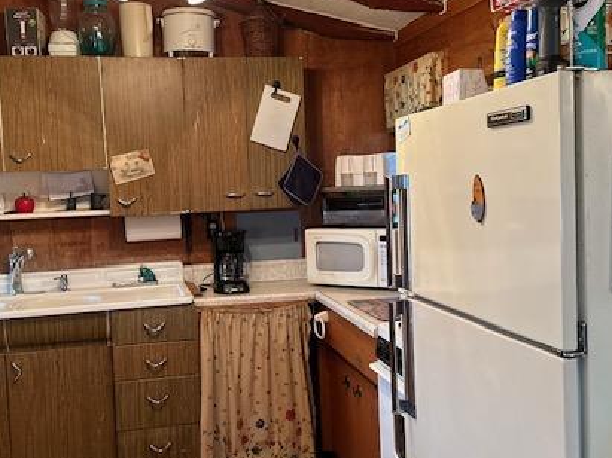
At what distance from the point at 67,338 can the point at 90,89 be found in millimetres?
1207

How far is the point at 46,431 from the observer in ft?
8.85

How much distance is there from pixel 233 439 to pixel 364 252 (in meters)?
1.12

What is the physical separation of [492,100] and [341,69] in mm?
2369

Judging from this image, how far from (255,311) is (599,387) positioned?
6.55ft

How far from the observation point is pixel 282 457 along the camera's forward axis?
9.86 feet

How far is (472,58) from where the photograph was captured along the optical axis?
2.68m

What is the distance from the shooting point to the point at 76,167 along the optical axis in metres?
2.89

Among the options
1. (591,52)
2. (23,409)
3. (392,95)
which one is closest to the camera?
(591,52)

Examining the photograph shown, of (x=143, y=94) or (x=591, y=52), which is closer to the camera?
(x=591, y=52)

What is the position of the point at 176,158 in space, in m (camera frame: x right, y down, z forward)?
(-0.67, -0.36, 3.01)

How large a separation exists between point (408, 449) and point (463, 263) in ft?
2.31

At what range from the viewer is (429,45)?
10.1 ft

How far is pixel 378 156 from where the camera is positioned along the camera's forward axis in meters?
3.09

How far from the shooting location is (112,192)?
295 cm

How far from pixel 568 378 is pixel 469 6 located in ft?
6.59

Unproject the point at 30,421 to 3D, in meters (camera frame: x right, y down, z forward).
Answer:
(-1.25, 0.88, 2.68)

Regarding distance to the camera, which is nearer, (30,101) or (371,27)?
(30,101)

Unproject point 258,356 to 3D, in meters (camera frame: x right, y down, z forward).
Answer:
(-0.24, 0.62, 2.94)

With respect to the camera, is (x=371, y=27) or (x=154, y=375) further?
(x=371, y=27)

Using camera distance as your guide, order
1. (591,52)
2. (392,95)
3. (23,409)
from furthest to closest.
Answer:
(392,95) → (23,409) → (591,52)

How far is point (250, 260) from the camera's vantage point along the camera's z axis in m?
3.45

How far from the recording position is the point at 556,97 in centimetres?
106
